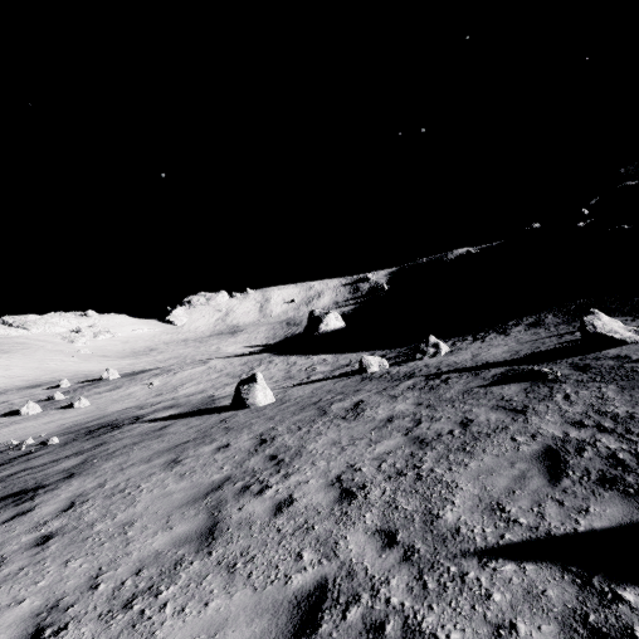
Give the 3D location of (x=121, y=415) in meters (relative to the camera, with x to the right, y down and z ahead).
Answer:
(-10.26, 5.06, 20.97)

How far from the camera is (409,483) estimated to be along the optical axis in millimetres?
6193

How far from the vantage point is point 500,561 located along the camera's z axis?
4144mm

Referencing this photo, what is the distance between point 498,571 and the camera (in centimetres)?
402

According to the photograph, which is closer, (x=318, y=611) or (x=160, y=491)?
(x=318, y=611)

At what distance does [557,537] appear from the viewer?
4284 millimetres

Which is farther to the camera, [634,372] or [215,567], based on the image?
[634,372]

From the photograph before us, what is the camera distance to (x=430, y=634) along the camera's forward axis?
3516 millimetres

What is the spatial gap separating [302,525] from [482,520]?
7.89ft

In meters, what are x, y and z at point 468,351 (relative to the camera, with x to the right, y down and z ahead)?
(6.84, 1.53, 18.38)

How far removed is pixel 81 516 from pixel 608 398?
10.2 meters

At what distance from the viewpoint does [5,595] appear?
17.7 ft

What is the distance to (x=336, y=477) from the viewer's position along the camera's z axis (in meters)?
6.98

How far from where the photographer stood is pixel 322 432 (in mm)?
9717

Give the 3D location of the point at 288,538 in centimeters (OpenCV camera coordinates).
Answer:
(-41, 296, 539)

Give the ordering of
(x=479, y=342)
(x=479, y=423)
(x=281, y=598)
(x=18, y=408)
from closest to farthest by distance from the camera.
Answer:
(x=281, y=598) < (x=479, y=423) < (x=479, y=342) < (x=18, y=408)

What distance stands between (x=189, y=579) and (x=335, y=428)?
17.3ft

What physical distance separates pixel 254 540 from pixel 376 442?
11.4ft

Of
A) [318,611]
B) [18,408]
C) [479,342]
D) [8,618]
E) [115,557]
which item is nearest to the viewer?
[318,611]

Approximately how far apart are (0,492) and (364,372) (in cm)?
1361

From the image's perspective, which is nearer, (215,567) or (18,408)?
(215,567)

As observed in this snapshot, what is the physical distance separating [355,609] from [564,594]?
6.33ft

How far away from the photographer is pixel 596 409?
23.8 feet
